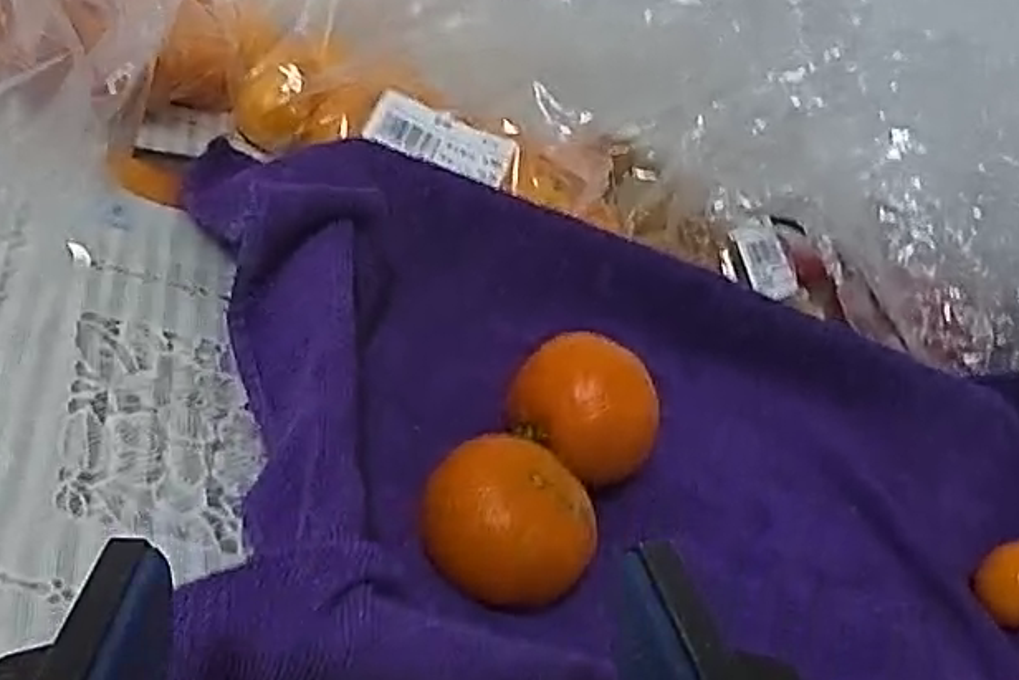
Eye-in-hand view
Quick check: the large orange at (505, 517) wider than 2 centimetres? Yes.
Which of the two, the large orange at (505, 517) or the purple towel, is further from the camera? The purple towel.
